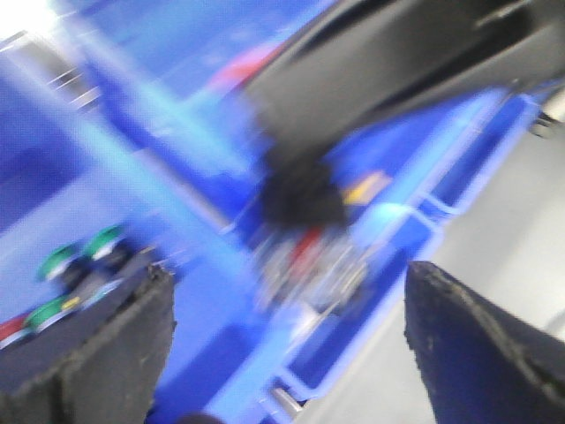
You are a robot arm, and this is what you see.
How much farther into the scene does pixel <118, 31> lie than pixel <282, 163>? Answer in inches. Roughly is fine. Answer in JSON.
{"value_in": 11}

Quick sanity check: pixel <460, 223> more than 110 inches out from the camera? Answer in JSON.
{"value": false}

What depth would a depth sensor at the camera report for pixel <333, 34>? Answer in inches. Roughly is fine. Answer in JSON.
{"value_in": 4}

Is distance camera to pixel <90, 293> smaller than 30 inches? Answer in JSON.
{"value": true}

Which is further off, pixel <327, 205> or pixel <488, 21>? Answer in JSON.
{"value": "pixel <327, 205>"}

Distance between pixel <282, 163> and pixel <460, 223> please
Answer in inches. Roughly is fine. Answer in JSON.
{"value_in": 55}

